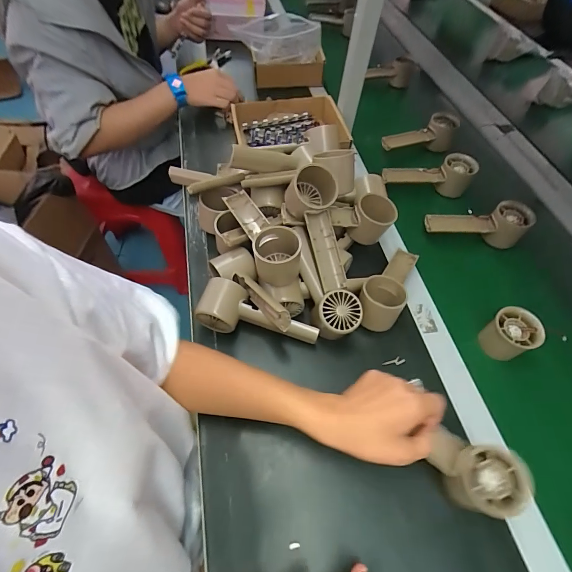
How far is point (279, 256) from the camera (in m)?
0.393
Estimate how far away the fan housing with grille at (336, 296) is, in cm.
43.8
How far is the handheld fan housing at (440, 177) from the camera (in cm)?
60.9
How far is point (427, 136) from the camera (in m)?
0.644
